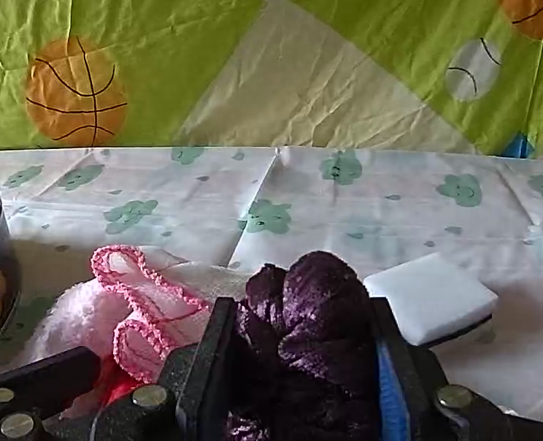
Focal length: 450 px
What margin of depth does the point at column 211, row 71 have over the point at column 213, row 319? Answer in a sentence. Along the optical axis, the point at column 211, row 71 is offset behind the point at column 213, row 319 by 35.7 centimetres.
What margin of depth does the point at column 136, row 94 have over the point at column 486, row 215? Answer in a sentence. Along the optical axis, the point at column 136, row 94 is offset behind the point at column 486, row 215 by 14.1 centimetres.
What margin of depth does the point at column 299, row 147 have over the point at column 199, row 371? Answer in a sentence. Along the optical axis, the point at column 299, row 147 is offset behind the point at column 199, row 371 by 40.0 centimetres.
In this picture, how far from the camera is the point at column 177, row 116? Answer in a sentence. Seen from the camera, the point at column 177, row 116 lies at a depth of 50.2 centimetres.
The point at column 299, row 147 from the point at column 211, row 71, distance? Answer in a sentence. Measured point to point, the point at column 299, row 147 and the point at column 211, row 71 are 12.8 centimetres apart.
